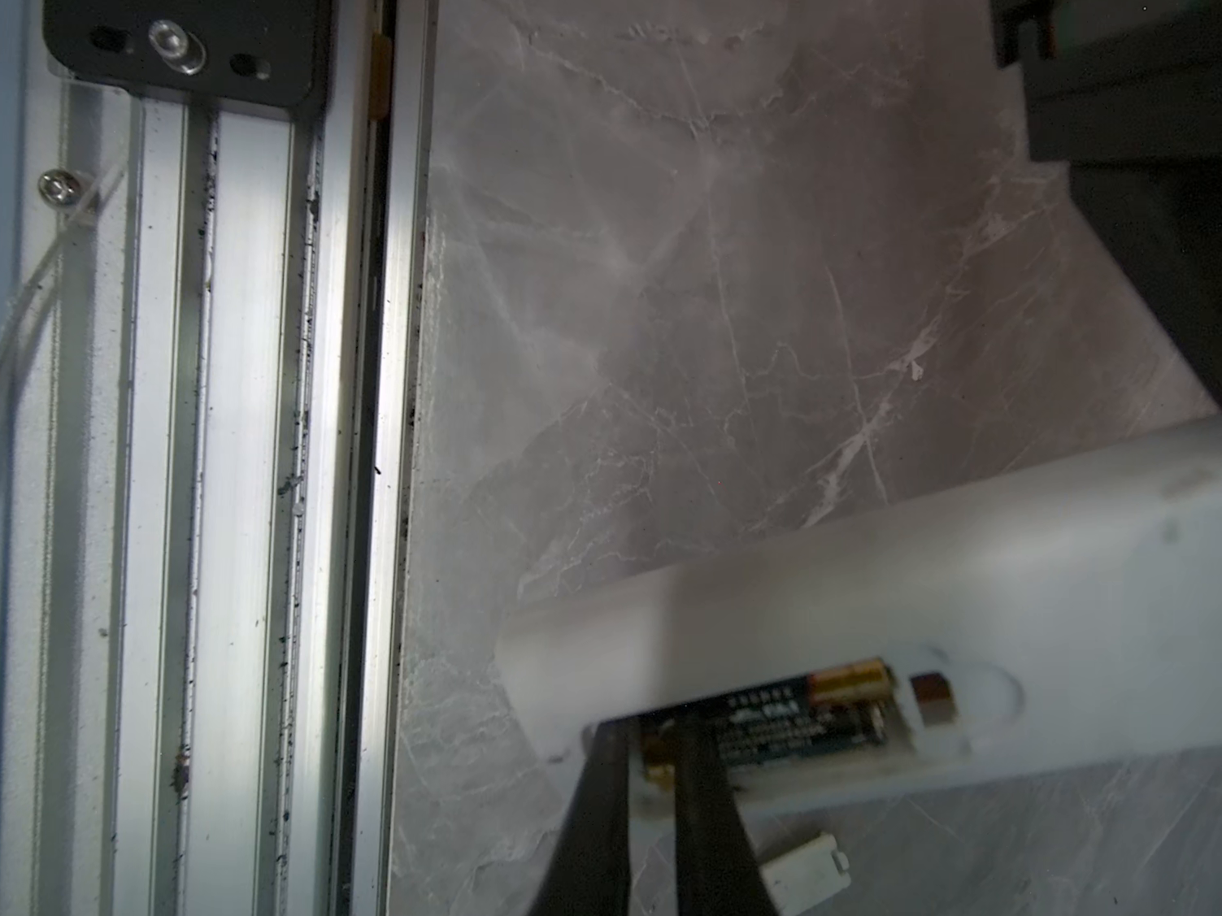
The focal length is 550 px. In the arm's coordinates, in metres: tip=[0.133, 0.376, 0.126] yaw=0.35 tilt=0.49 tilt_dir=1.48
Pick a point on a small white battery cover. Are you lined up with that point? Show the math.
Small white battery cover: at (803, 881)
Spot straight below the gripper: (654, 743)
Gap right in the picture ≈ 0.087 m
Gap up in the picture ≈ -0.123 m
Picture right, in the arm's axes = (cos(yaw), sin(yaw)) = (cos(0.35), sin(0.35)) = (0.939, 0.343)
Picture up, in the arm's axes = (-sin(yaw), cos(yaw)) = (-0.343, 0.939)
Move = gap right × picture right + gap up × picture up = 0.087 × (0.939, 0.343) + (-0.123) × (-0.343, 0.939) = (0.124, -0.086) m
New position = tip + move = (0.133, 0.376) + (0.124, -0.086) = (0.257, 0.290) m
Length of the move = √(0.124² + (-0.086)²) = 0.151 m
Lined up (within 0.02 m)? 0.151 ≥ 0.02, so no
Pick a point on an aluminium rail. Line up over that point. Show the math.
Aluminium rail: at (237, 466)
Spot straight below the gripper: (654, 743)
Gap right in the picture ≈ -0.114 m
Gap up in the picture ≈ 0.037 m
Picture right, in the arm's axes = (cos(yaw), sin(yaw)) = (cos(0.35), sin(0.35)) = (0.939, 0.343)
Picture up, in the arm's axes = (-sin(yaw), cos(yaw)) = (-0.343, 0.939)
Move = gap right × picture right + gap up × picture up = -0.114 × (0.939, 0.343) + 0.037 × (-0.343, 0.939) = (-0.120, -0.004) m
New position = tip + move = (0.133, 0.376) + (-0.120, -0.004) = (0.013, 0.372) m
Length of the move = √((-0.120)² + (-0.004)²) = 0.120 m
Already lined up (within 0.02 m)? 0.120 ≥ 0.02, so no
